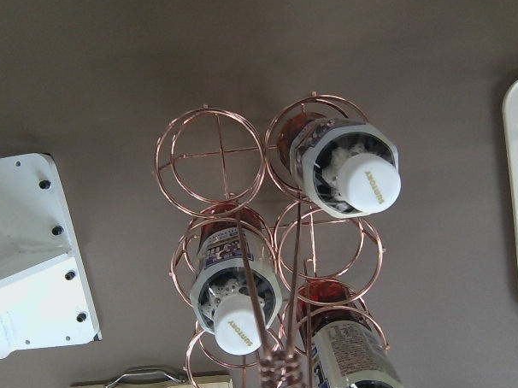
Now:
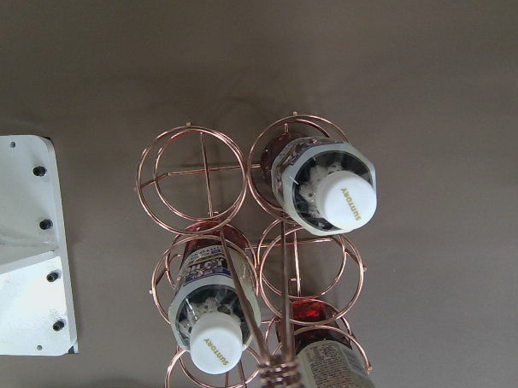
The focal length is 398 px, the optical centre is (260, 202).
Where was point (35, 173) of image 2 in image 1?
[41, 186]
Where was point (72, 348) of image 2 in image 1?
[96, 336]
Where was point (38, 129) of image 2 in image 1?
[38, 147]
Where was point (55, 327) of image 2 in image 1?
[79, 319]
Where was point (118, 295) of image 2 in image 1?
[129, 285]
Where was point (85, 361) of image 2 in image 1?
[108, 347]
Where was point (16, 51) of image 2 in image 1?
[8, 79]
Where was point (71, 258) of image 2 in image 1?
[84, 257]
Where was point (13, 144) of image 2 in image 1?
[18, 164]
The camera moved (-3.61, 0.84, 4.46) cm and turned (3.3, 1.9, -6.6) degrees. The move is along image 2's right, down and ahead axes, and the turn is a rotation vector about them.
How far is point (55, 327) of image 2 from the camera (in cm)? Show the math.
Match in image 1: (79, 319)
Lens distortion: small
Corrected for the turn = (79, 319) rotated by (-3.3, -1.9, 6.6) degrees = (45, 323)
Parallax in x = 45 - 55 = -10 px
Pixels from centre = 45 - 260 = -215 px
Depth = (focal length * move right - pixels from centre * move ahead) / parallax = (398 * (-3.61) - (-215) * 4.46) / (-10) = (-1436.78 - (-958.9)) / (-10) = -477.88 / (-10) = 47.8 cm
